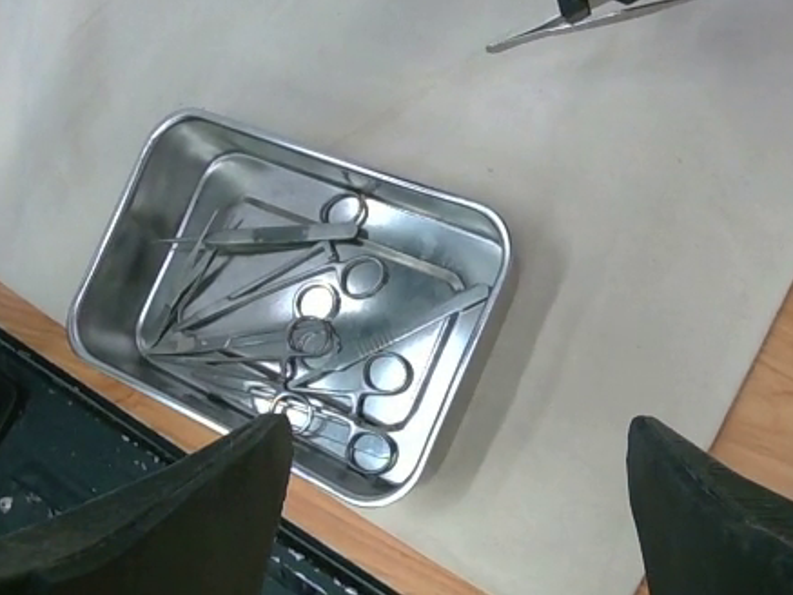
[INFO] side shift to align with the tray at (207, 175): left: 0.172 meters
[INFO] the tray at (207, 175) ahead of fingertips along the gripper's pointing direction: 0.292 meters
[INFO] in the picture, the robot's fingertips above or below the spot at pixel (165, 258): below
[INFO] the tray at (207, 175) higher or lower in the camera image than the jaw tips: higher
